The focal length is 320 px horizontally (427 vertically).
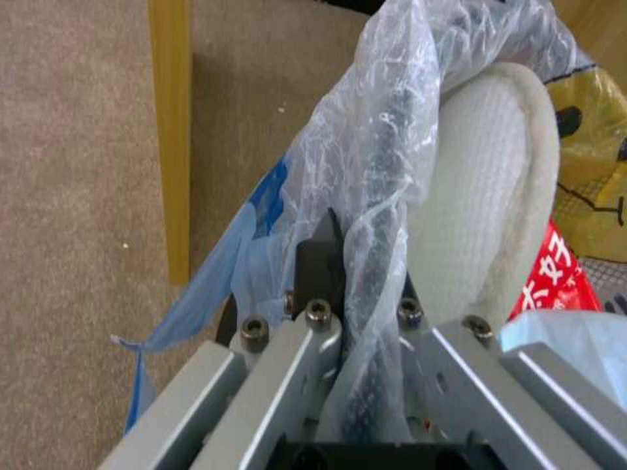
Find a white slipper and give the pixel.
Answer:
[483,215]

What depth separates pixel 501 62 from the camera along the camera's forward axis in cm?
15.3

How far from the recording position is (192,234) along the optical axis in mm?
474

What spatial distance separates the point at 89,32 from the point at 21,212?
333mm

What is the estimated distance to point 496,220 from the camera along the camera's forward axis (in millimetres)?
138

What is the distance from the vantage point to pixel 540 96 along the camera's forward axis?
0.14m

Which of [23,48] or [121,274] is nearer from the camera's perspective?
[121,274]

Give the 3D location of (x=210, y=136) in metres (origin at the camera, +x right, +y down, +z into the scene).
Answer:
(-0.179, -0.135, 0.563)

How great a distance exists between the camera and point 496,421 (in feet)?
0.23

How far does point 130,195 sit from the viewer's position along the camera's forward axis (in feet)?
1.63

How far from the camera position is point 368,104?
0.13 meters

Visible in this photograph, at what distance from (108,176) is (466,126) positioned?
1.731 ft

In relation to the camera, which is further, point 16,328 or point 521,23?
point 16,328

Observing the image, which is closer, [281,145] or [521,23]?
[521,23]

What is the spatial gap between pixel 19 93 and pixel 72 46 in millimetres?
123

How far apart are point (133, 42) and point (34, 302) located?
43.7 cm

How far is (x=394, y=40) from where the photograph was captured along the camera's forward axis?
12.6cm

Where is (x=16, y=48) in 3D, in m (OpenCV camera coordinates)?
(-0.523, -0.252, 0.556)
